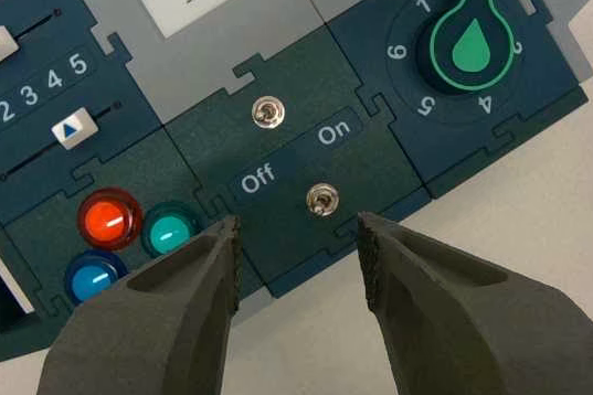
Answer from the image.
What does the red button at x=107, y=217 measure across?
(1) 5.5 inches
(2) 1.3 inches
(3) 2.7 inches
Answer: 2
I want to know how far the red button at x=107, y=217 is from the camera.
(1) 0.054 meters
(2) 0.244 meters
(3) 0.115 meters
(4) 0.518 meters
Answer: 2
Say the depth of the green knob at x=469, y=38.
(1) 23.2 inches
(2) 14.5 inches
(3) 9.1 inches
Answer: 3
